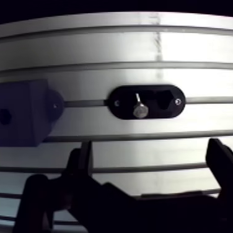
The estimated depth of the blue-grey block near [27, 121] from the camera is 25.7 cm.
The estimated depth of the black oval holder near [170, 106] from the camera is 30.6 cm.
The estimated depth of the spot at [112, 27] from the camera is 30.8 cm.
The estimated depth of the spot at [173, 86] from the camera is 31.2 cm.
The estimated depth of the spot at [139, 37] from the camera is 30.6 cm.
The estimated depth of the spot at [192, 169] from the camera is 34.6 cm.
